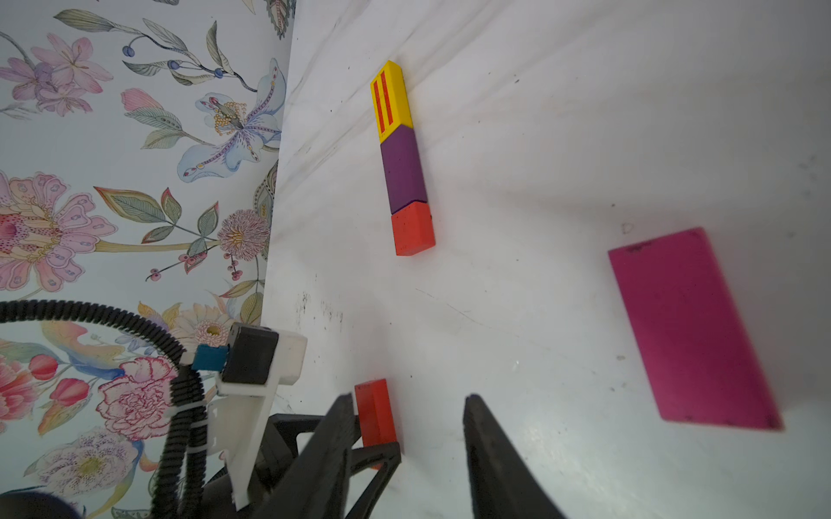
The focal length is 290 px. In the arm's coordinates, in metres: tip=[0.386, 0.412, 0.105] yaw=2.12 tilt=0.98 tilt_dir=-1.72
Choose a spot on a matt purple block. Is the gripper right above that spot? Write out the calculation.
Matt purple block: pixel (399, 150)
Where the gripper would land: (533, 365)
Offset right in the image: about -0.089 m
Offset up in the image: about 0.133 m
Image right, in the arm's axes = (cos(yaw), sin(yaw)) = (cos(2.12), sin(2.12)) = (-0.522, 0.853)
Image up, in the arm's axes = (-sin(yaw), cos(yaw)) = (-0.853, -0.522)
Move = offset right * image right + offset up * image up = -0.089 * (-0.522, 0.853) + 0.133 * (-0.853, -0.522) = (-0.067, -0.145) m
New position = tip + move = (0.386, 0.412) + (-0.067, -0.145) = (0.319, 0.267) m
Length of the move = sqrt((-0.067)^2 + (-0.145)^2) = 0.160 m
Lined up (within 0.02 m)? 0.160 >= 0.02, so no
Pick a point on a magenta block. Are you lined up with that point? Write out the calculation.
Magenta block: pixel (705, 375)
Where the gripper would land: (533, 365)
Offset right in the image: about 0.065 m
Offset up in the image: about 0.013 m, after correcting for the viewing angle (in raw pixels, the point is below the landing spot)
Image right, in the arm's axes = (cos(yaw), sin(yaw)) = (cos(2.12), sin(2.12)) = (-0.522, 0.853)
Image up, in the arm's axes = (-sin(yaw), cos(yaw)) = (-0.853, -0.522)
Move = offset right * image right + offset up * image up = 0.065 * (-0.522, 0.853) + 0.013 * (-0.853, -0.522) = (-0.045, 0.049) m
New position = tip + move = (0.386, 0.412) + (-0.045, 0.049) = (0.341, 0.461) m
Length of the move = sqrt((-0.045)^2 + 0.049^2) = 0.067 m
Lined up (within 0.02 m)? 0.067 >= 0.02, so no
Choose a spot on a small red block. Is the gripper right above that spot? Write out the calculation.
Small red block: pixel (413, 235)
Where the gripper would land: (533, 365)
Offset right in the image: about -0.074 m
Offset up in the image: about 0.071 m
Image right, in the arm's axes = (cos(yaw), sin(yaw)) = (cos(2.12), sin(2.12)) = (-0.522, 0.853)
Image up, in the arm's axes = (-sin(yaw), cos(yaw)) = (-0.853, -0.522)
Move = offset right * image right + offset up * image up = -0.074 * (-0.522, 0.853) + 0.071 * (-0.853, -0.522) = (-0.022, -0.100) m
New position = tip + move = (0.386, 0.412) + (-0.022, -0.100) = (0.364, 0.312) m
Length of the move = sqrt((-0.022)^2 + (-0.100)^2) = 0.102 m
Lined up (within 0.02 m)? 0.102 >= 0.02, so no
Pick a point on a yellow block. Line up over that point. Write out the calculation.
Yellow block: pixel (391, 103)
Where the gripper would land: (533, 365)
Offset right in the image: about -0.098 m
Offset up in the image: about 0.171 m
Image right, in the arm's axes = (cos(yaw), sin(yaw)) = (cos(2.12), sin(2.12)) = (-0.522, 0.853)
Image up, in the arm's axes = (-sin(yaw), cos(yaw)) = (-0.853, -0.522)
Move = offset right * image right + offset up * image up = -0.098 * (-0.522, 0.853) + 0.171 * (-0.853, -0.522) = (-0.095, -0.173) m
New position = tip + move = (0.386, 0.412) + (-0.095, -0.173) = (0.291, 0.239) m
Length of the move = sqrt((-0.095)^2 + (-0.173)^2) = 0.197 m
Lined up already (within 0.02 m)? 0.197 >= 0.02, so no
